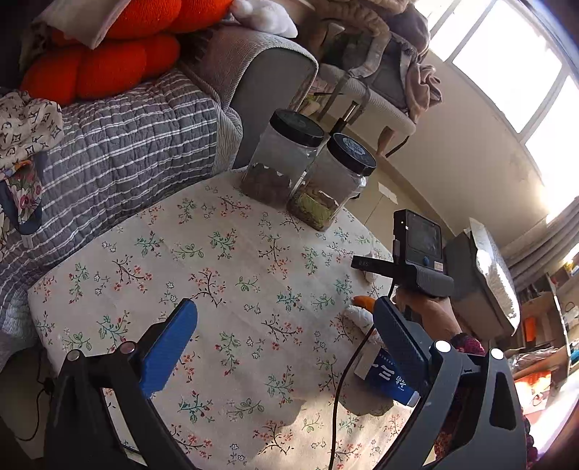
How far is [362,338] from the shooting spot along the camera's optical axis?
327 mm

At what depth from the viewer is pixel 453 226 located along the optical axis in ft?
4.727

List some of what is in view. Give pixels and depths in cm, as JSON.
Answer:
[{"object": "striped sofa", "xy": [109, 145], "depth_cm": 18.9}, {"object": "orange peel", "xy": [366, 302], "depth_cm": 34.5}, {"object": "blue box", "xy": [391, 376], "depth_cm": 25.1}]

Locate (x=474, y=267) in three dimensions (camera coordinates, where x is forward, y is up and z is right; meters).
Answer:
(0.869, -0.152, 1.015)

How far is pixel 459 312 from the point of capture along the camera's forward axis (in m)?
0.942

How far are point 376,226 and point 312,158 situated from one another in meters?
0.827

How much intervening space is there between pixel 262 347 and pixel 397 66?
112.6 centimetres

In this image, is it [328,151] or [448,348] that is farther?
[328,151]

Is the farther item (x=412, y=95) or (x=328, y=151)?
(x=412, y=95)

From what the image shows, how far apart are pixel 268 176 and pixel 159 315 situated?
0.278 metres

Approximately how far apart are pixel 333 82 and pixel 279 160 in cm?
56.8

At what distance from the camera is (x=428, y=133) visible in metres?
1.257

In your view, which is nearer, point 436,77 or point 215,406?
point 215,406

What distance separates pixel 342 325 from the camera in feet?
1.079

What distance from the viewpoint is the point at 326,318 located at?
0.325 meters

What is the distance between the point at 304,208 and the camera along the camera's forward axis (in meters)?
0.413

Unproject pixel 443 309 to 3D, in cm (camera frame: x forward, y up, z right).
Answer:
(20.8, -8.3, 18.8)

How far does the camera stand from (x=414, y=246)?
0.832ft
